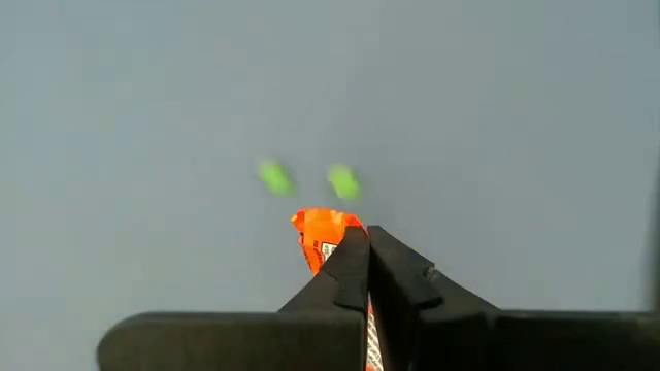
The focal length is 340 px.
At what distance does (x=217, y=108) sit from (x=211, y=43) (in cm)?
3.5

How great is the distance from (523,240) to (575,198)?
0.115ft

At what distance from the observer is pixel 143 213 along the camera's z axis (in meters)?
0.184

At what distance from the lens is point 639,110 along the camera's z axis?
171mm

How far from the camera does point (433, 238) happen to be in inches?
7.04

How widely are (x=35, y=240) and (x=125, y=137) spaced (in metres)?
0.079

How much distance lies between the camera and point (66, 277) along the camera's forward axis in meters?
0.188

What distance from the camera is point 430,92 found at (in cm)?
17.5

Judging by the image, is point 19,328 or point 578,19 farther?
point 19,328

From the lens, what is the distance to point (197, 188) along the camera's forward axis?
0.182 meters

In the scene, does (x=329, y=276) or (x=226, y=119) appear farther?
(x=226, y=119)

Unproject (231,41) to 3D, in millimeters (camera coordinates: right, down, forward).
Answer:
(-54, -78, 177)

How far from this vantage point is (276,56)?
17.7 centimetres

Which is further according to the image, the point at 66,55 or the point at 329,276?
the point at 66,55

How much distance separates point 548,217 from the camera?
0.577 feet

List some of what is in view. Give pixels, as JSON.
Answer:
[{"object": "small orange-red wrapped candy", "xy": [322, 235]}]

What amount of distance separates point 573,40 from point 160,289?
0.258 m

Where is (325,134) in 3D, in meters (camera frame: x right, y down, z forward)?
(-0.004, -0.029, 0.178)
